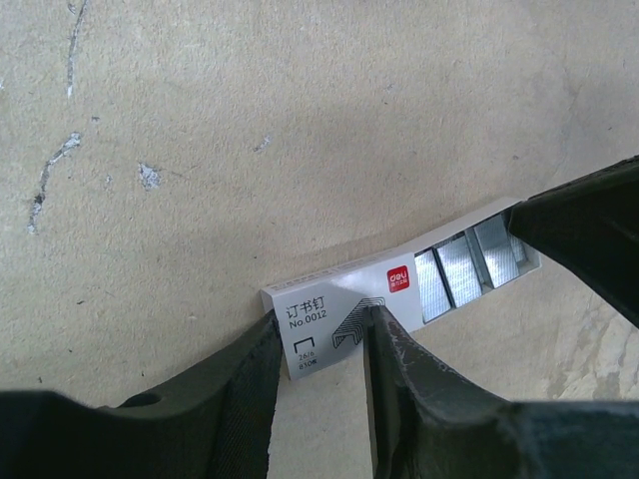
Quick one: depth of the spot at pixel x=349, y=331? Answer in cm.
14.6 centimeters
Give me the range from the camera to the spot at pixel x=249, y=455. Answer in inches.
3.7 inches
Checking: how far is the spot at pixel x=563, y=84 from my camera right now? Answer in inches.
7.7 inches
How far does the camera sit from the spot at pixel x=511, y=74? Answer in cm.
18.4 centimeters
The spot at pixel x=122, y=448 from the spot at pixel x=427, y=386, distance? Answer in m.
0.054 meters
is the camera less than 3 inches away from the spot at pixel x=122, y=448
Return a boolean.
true
